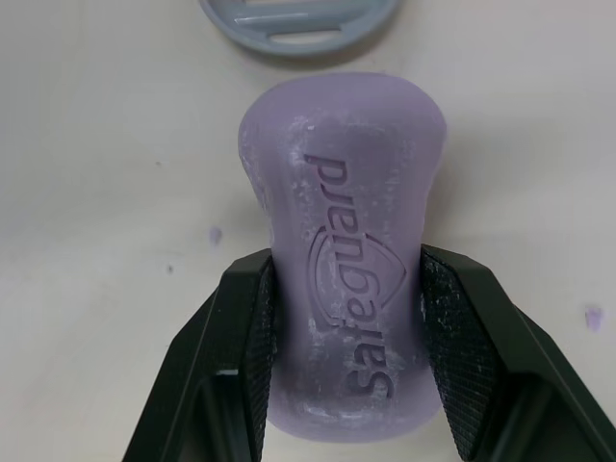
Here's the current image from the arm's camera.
### In three-dimensional space, how far apart are the surface at [336, 128] and the surface at [154, 272] (mm)? Answer in JSON.
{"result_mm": 71}

### Say which is nearer to the lens: the surface at [295, 109] or the surface at [154, 272]. Answer in JSON.
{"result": "surface at [295, 109]"}

### How much distance lies between the surface at [243, 438] and the surface at [300, 229], point to point (mm)? Answer in JSON.
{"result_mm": 41}

### what is distance of the surface at [363, 133] to the camera
I need it in mm. Answer in JSON.
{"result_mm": 78}

### What distance separates the surface at [300, 229] from the camera (mm)? Answer in JSON.
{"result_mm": 82}

### Where along the depth axis is the surface at [243, 438], counting from the camera (mm)? Answer in JSON.
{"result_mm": 65}

### From the camera, how far is the surface at [336, 128] (mm)? Answer in JSON.
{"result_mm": 78}

### Give me the range from the camera to the surface at [334, 267]. I need it in mm. Answer in JSON.
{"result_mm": 80}

